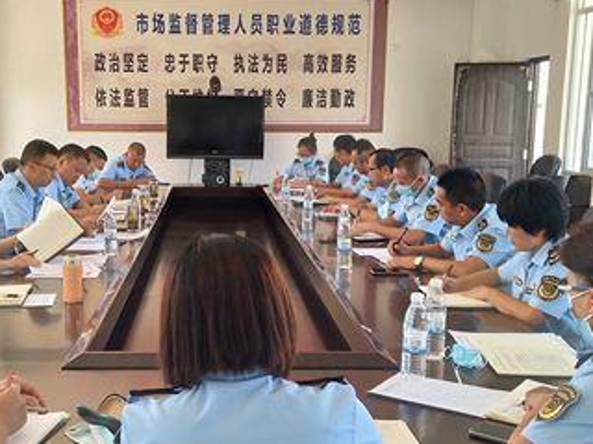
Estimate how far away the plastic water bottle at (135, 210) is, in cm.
503.6
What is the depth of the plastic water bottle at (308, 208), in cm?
552.3
